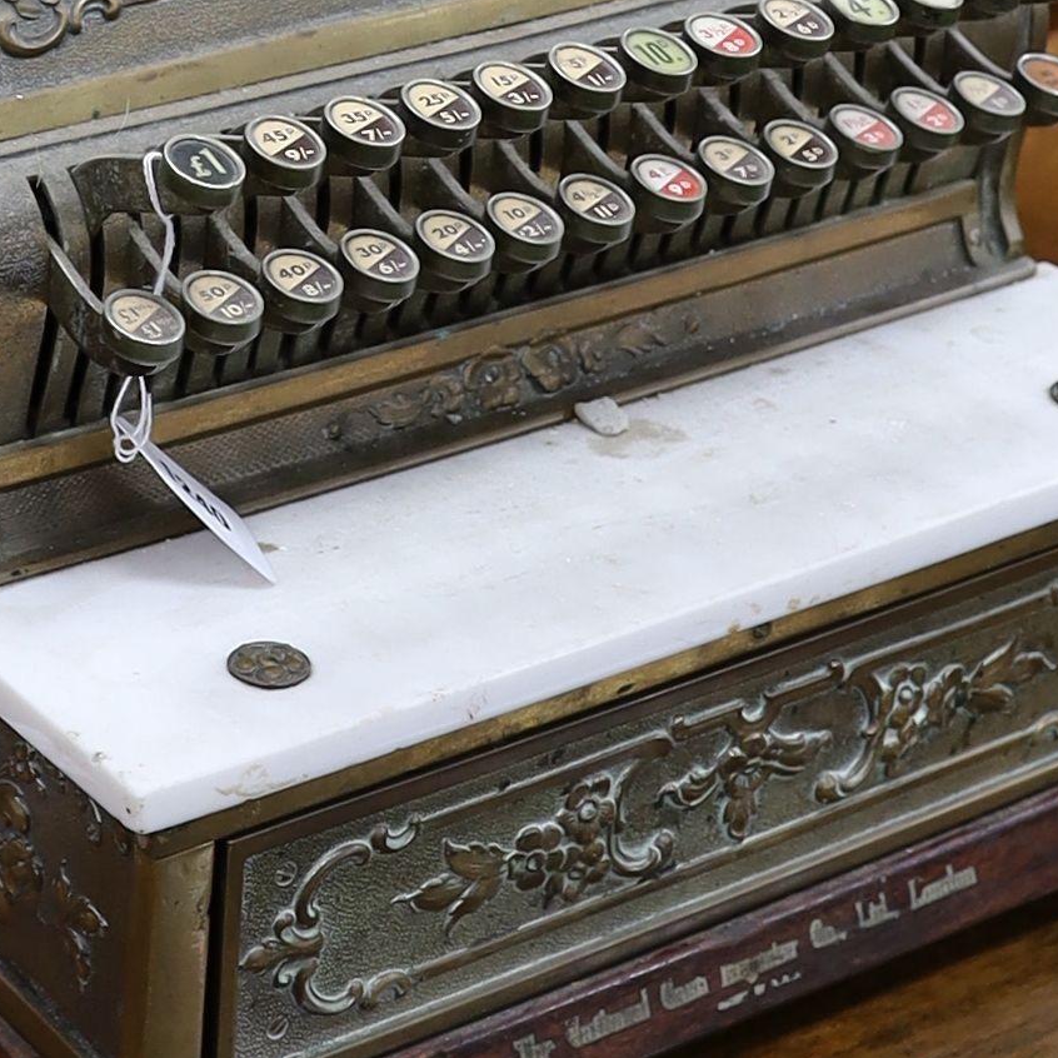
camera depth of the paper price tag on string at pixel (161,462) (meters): 1.38
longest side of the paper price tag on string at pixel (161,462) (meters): 0.12
